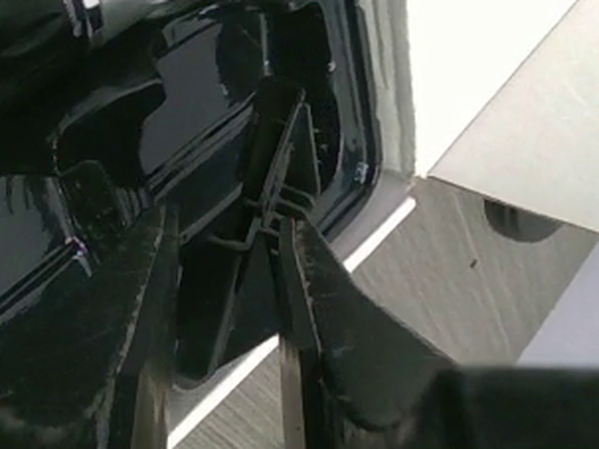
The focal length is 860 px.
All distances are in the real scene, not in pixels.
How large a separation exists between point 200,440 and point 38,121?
0.197 metres

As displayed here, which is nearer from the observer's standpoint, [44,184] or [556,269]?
[44,184]

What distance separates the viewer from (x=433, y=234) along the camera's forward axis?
38.9cm

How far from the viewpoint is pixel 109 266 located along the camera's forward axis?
11.3cm

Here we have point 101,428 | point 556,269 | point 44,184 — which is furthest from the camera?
point 556,269

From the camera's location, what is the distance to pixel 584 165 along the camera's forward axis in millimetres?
228

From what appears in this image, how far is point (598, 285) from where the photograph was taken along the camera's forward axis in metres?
0.617

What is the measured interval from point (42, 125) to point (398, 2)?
0.283 feet

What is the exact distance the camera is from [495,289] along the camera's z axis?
0.476 metres

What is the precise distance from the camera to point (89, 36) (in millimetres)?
144

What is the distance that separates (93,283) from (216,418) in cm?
22.3

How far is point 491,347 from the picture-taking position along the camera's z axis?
51.0cm

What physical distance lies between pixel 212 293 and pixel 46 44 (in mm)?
50

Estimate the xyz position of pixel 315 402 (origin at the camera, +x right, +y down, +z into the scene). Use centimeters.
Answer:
(0.2, 1.9, 9.4)

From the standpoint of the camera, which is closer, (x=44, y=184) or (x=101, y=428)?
(x=101, y=428)

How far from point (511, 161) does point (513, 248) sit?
0.247 metres

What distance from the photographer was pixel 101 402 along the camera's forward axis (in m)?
0.072

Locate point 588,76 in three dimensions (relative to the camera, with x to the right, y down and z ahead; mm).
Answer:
(84, -44, 251)

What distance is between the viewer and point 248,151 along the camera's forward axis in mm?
155

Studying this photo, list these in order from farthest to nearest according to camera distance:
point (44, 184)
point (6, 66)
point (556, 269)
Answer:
point (556, 269) > point (44, 184) > point (6, 66)

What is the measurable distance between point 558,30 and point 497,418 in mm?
245

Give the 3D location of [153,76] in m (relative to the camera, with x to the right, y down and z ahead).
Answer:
(-0.028, -0.028, 0.158)

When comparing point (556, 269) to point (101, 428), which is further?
point (556, 269)
